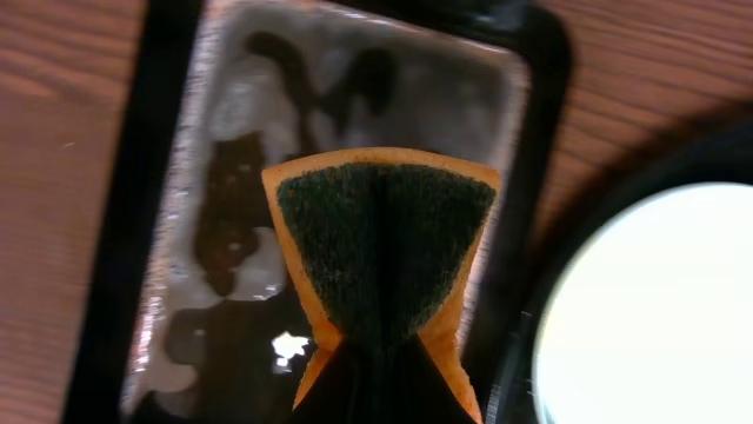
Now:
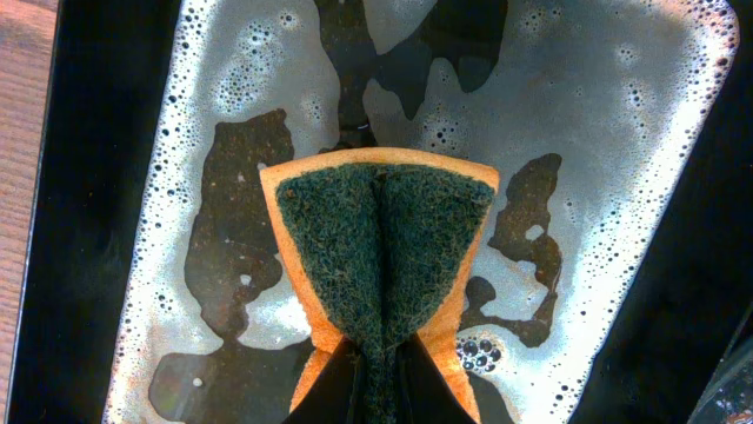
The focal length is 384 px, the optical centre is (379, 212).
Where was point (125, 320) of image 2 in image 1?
[145, 285]
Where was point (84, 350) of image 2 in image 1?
[119, 303]
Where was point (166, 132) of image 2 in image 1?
[178, 149]
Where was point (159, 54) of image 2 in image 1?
[176, 99]
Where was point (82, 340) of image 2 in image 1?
[119, 295]
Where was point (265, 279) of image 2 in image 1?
[249, 247]
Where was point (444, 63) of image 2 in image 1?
[360, 97]
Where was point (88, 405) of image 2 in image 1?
[118, 352]
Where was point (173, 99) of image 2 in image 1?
[182, 128]
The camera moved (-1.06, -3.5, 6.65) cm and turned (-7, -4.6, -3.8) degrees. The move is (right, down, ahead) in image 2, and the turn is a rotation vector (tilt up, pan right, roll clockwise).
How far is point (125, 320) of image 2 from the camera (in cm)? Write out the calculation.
Same point in image 1: (145, 285)
Lens distortion: small
Corrected for the turn = (145, 285) rotated by (7, 4.6, 3.8) degrees = (186, 221)
Disparity in y = 221 - 320 = -99 px
Pixels from centre = 221 - 212 = 9 px
Depth = (focal length * move down - pixels from centre * move ahead) / disparity = (384 * (-3.5) - 9 * 6.65) / (-99) = (-1344 - 59.85) / (-99) = -1403.85 / (-99) = 14.2 cm
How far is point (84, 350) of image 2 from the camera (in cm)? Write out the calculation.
Same point in image 1: (119, 303)
Lens distortion: small
Corrected for the turn = (119, 303) rotated by (7, 4.6, 3.8) degrees = (162, 236)
Disparity in y = 236 - 350 = -114 px
Pixels from centre = 236 - 212 = 24 px
Depth = (focal length * move down - pixels from centre * move ahead) / disparity = (384 * (-3.5) - 24 * 6.65) / (-114) = (-1344 - 159.6) / (-114) = -1503.6 / (-114) = 13.2 cm
